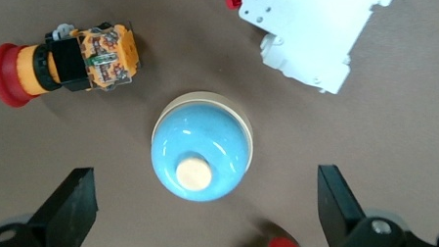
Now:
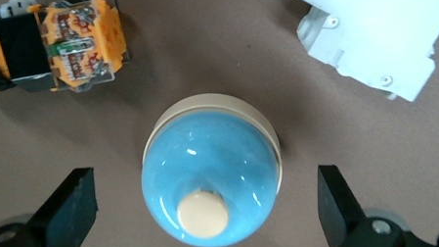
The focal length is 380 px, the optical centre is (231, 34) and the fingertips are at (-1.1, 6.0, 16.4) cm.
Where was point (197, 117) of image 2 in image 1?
[190, 107]
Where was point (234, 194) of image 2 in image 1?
[216, 161]
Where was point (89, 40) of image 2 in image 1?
[114, 55]
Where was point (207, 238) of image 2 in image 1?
[197, 191]
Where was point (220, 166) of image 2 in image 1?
[206, 142]
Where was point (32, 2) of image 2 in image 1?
[71, 27]
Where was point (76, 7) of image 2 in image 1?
[105, 32]
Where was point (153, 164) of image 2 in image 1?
[159, 141]
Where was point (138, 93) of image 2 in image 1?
[147, 91]
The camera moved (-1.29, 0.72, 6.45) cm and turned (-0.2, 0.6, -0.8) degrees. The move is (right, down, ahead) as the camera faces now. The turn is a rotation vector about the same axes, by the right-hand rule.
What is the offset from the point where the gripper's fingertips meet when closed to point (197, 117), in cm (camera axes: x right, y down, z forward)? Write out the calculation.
Same point in image 1: (190, 107)
Lens distortion: small
Corrected for the turn = (190, 107) rotated by (0.2, -0.6, 0.8) degrees = (185, 105)
Shift in x = 185 - 197 = -12 px
Pixels from centre = 185 - 231 = -46 px
Depth = (focal length * move right - pixels from centre * move ahead) / shift = (380 * (-1.29) - (-46) * 6.45) / (-12) = (-490.2 - (-296.7)) / (-12) = -193.5 / (-12) = 16.1 cm
Right of the camera = (x - centre x) * depth / focal length = (197 - 231) * 16.1 / 380 = -1.4 cm
Down from the camera = (y - centre y) * depth / focal length = (117 - 34) * 16.1 / 380 = 3.5 cm
From the fingertips = (right, down, depth) - fingertips = (-1.4, 3.5, 16.1) - (-1.1, 6.0, 16.4) = (-0.3, -2.5, -0.3) cm
If I closed now, would that point be between the fingertips? no
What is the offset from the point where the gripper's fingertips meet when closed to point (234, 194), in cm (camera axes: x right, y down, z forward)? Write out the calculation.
Same point in image 1: (216, 161)
Lens distortion: small
Corrected for the turn = (216, 161) rotated by (0.2, -0.6, 0.8) degrees = (210, 159)
Shift in y = 159 - 194 = -35 px
Pixels from centre = 159 - 34 = 125 px
Depth = (focal length * move down - pixels from centre * move ahead) / shift = (380 * 0.72 - 125 * 6.45) / (-35) = (273.6 - 806.25) / (-35) = -532.65 / (-35) = 15.2 cm
Right of the camera = (x - centre x) * depth / focal length = (234 - 231) * 15.2 / 380 = 0.1 cm
Down from the camera = (y - centre y) * depth / focal length = (194 - 34) * 15.2 / 380 = 6.4 cm
From the fingertips = (right, down, depth) - fingertips = (0.1, 6.4, 15.2) - (-1.1, 6.0, 16.4) = (1.2, 0.4, -1.2) cm
If I closed now, would that point be between the fingertips? yes
